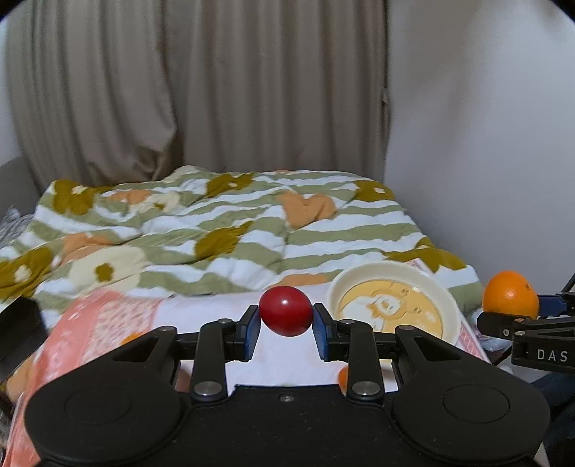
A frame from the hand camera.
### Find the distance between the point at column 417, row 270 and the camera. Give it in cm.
40.1

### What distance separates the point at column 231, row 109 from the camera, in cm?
121.1

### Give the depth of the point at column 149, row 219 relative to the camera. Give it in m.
0.899

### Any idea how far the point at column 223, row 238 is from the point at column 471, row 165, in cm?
86.6

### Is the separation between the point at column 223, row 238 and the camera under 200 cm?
yes

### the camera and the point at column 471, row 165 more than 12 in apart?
yes

